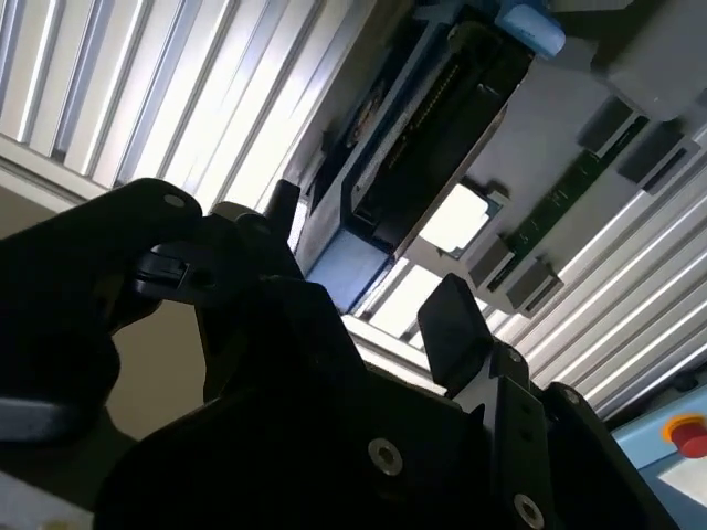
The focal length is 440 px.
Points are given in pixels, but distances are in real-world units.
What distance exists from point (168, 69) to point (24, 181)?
12.9 cm

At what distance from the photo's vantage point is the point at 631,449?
14.83 inches

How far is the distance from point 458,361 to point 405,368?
0.256m

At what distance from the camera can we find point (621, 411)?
40.0 centimetres

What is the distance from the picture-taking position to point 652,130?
10.38 inches

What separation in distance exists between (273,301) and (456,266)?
0.239 meters

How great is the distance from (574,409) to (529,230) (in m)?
0.196

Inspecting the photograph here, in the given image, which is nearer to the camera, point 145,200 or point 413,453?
point 413,453

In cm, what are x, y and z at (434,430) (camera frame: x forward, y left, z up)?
(7.9, -1.5, -3.0)

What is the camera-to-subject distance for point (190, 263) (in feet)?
0.316

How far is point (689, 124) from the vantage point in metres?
0.260

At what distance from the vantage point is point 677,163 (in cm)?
25.1

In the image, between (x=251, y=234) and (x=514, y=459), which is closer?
(x=514, y=459)

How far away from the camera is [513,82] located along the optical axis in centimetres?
11.6

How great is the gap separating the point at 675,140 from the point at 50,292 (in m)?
0.303

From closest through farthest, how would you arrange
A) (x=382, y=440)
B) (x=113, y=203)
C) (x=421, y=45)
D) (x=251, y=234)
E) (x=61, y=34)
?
(x=382, y=440) → (x=113, y=203) → (x=251, y=234) → (x=421, y=45) → (x=61, y=34)

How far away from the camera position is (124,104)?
0.858ft

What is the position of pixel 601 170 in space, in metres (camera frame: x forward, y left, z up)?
(0.249, -0.143, 0.054)

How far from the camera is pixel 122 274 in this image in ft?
0.270

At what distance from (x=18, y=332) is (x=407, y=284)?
282 millimetres

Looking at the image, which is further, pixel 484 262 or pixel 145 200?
pixel 484 262

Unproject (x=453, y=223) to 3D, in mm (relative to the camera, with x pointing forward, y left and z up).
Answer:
(280, -64, 26)

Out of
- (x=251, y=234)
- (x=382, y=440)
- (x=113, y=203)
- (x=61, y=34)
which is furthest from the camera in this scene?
(x=61, y=34)
